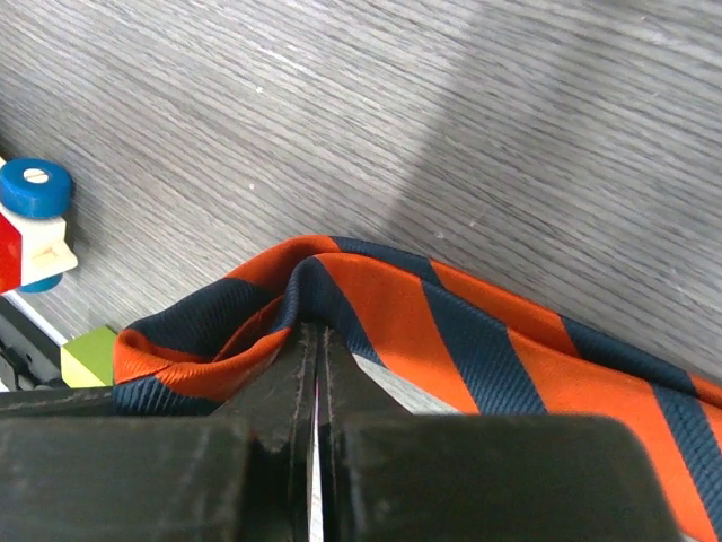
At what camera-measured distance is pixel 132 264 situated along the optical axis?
206 millimetres

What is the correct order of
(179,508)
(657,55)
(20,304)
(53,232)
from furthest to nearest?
(20,304) → (53,232) → (657,55) → (179,508)

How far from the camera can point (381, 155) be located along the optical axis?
0.131m

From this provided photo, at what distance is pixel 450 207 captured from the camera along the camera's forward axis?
0.126 metres

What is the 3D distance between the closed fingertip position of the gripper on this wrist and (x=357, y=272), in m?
0.030

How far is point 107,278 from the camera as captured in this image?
22.1cm

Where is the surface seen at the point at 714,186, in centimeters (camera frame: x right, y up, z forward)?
(6.8, 1.6, 9.9)

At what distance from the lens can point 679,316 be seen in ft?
0.360

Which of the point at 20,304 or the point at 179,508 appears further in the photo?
the point at 20,304

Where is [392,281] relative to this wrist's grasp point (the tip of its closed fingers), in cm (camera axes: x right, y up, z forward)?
(2.1, 1.7, -2.0)

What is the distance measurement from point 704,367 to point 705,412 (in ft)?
0.034

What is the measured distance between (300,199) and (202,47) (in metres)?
0.055

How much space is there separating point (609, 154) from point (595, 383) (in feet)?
0.164

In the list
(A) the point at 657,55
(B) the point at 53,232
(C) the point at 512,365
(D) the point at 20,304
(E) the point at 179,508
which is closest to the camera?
(E) the point at 179,508

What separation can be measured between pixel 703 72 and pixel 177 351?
0.115 m

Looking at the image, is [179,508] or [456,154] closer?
[179,508]

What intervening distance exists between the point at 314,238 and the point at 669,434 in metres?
0.096

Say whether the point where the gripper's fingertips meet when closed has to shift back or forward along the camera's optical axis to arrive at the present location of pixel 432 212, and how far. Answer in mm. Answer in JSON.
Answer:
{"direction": "back", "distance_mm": 19}

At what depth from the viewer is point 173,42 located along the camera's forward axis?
0.151 meters

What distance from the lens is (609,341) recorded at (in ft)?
0.380

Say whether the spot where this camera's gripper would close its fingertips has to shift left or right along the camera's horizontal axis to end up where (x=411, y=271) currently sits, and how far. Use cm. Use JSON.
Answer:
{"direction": "right", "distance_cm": 2.7}

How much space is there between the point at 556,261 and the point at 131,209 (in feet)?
0.526

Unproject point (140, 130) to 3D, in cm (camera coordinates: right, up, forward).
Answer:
(-8.1, 5.2, 17.4)

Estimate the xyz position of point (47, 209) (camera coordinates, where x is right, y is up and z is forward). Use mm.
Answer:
(-131, 26, 195)

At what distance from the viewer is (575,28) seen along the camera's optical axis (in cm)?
10.0

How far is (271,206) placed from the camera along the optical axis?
0.511 feet

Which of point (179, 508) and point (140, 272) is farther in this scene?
point (140, 272)
